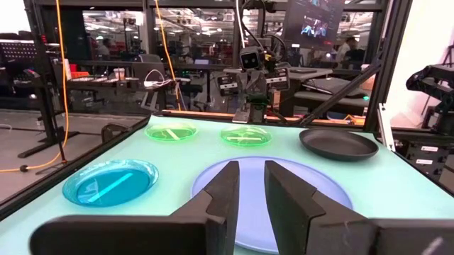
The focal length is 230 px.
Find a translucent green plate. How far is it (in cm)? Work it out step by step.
Pixel: (245, 135)
Edge pixels: (220, 136), (271, 136)
Span in pixels = 271 - 220 = 51 px
True span ≈ 14.8 cm
Distance = focal length × true span / span in pixels = 230 × 14.8 / 51 = 66.7 cm
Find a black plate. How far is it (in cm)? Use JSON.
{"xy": [339, 145], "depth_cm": 63.0}
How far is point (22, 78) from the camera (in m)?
1.764
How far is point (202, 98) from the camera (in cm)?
344.1
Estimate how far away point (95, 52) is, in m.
3.229
